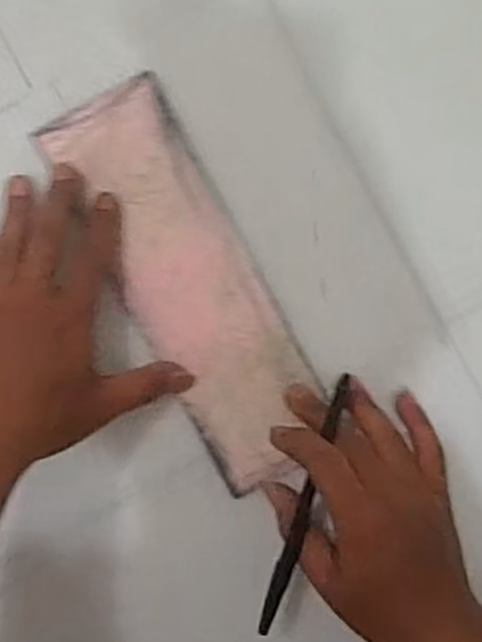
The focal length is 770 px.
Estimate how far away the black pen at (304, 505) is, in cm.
43.4
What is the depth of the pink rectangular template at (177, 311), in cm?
46.6
